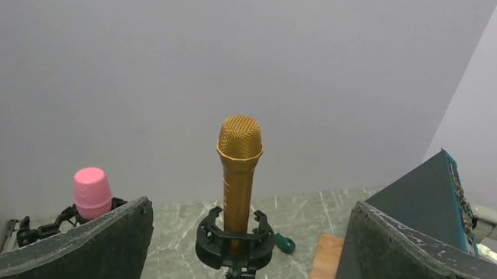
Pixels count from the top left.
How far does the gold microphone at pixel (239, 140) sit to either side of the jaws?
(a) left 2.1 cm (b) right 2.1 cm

a

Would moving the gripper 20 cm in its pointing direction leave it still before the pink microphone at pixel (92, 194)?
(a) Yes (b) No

b

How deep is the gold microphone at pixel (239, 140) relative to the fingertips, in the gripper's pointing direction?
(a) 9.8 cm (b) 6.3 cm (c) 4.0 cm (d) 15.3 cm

d

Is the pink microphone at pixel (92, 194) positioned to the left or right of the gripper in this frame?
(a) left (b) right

a

